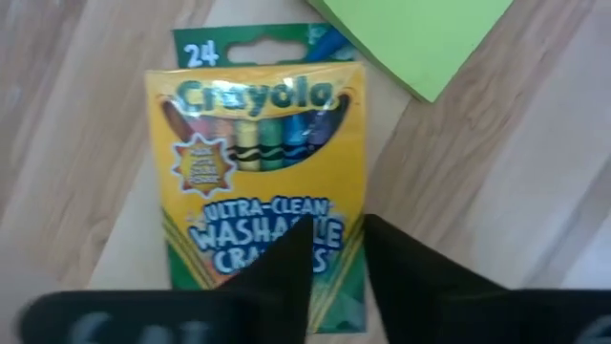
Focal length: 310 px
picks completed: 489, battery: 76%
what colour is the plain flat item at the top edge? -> light green
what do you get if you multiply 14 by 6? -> 14 times 6 is 84.
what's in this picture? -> A box of Crayola washable crayons lies on a wood-patterned surface beside a green paper-like item, with dark gripper fingers at the bottom.
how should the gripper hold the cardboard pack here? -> lightly by its sides, without crushing it
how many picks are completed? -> 489 picks
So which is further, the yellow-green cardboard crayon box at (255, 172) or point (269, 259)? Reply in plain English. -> The yellow-green cardboard crayon box at (255, 172), I'd say.
